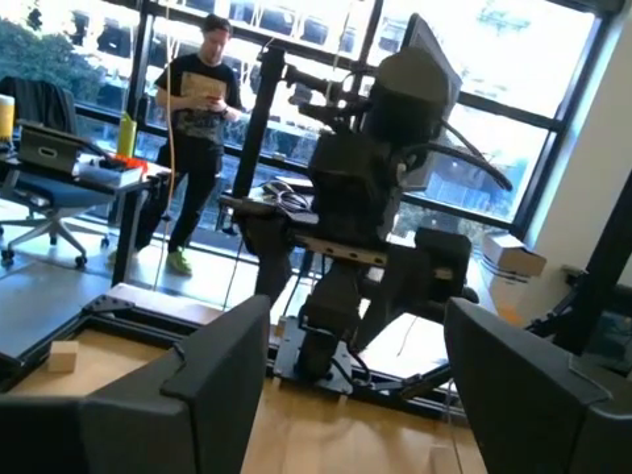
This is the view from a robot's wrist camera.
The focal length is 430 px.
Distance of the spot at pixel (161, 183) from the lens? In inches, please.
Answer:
About 91.4 inches
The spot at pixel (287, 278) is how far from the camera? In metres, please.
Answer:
About 0.363 metres
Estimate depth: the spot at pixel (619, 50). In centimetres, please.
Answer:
About 287.5 centimetres
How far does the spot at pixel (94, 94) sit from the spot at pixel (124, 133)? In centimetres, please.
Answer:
About 125.9 centimetres
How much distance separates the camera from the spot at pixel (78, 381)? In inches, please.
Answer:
About 22.1 inches
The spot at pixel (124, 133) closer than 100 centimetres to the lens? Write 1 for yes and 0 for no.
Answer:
0
